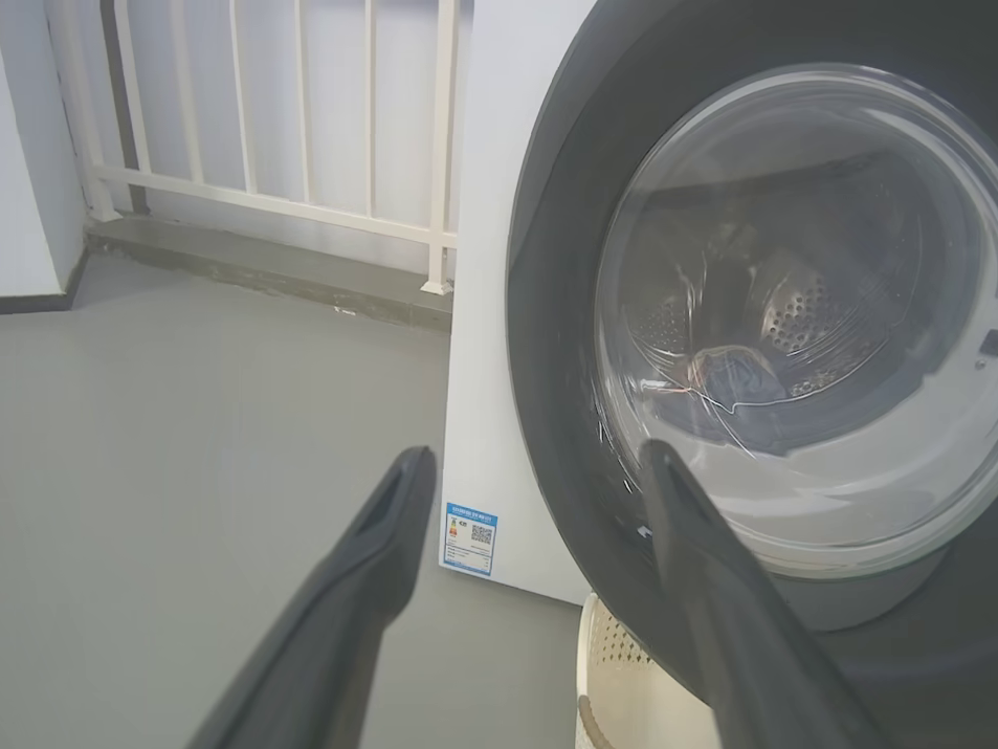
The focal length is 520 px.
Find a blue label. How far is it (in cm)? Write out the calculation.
Location: (469, 536)
Endpoints: (442, 537), (494, 543)
Size in pixels = √((494 - 442)² + (543 - 537)²) = 52 px
Physical size ≈ 6.6 cm
Distance = focal length · physical size / size in pixels = 520 · 6.6 / 52 = 66.0 cm
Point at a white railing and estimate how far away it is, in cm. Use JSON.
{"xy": [301, 115], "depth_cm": 111.6}
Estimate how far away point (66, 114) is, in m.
1.167
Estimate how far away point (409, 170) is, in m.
1.142
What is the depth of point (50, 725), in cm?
45.2
